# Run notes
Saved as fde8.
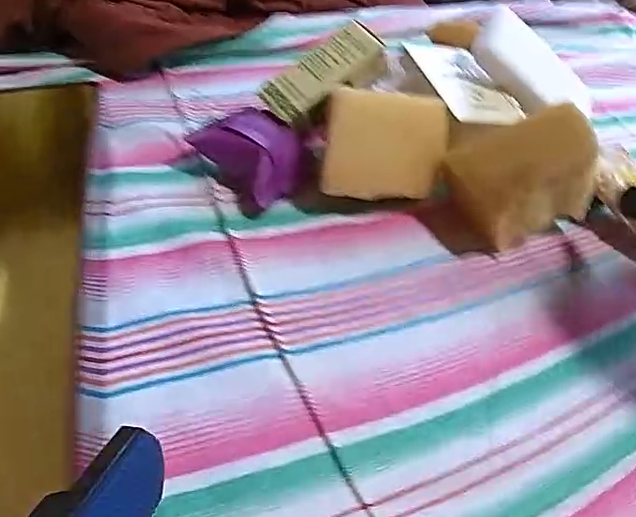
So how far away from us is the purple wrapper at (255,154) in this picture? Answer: Close to 291 millimetres.
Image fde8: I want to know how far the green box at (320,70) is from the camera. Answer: 309 millimetres, roughly.
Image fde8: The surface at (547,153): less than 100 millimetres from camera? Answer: nope
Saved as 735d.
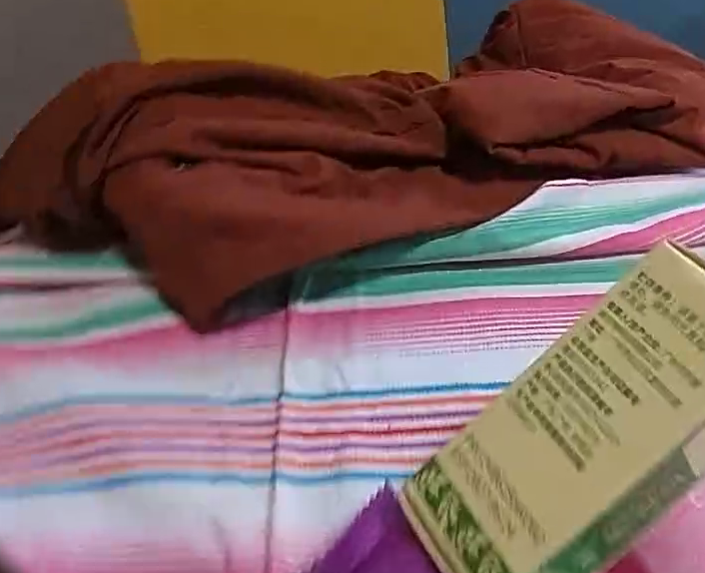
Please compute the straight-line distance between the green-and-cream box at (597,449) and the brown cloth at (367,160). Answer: Approximately 180 millimetres.
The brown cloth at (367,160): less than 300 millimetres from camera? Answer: yep
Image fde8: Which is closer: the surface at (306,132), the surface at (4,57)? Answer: Going with the surface at (306,132).
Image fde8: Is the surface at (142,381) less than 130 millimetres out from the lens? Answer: nope
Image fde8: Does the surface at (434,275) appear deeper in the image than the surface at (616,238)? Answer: nope
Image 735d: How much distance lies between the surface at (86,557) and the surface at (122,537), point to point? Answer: Estimated: 12 millimetres.
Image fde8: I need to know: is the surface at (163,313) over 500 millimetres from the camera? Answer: nope
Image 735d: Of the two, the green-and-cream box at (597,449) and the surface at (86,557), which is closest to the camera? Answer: The green-and-cream box at (597,449).
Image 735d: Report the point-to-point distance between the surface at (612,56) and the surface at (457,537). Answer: My estimate is 445 millimetres.
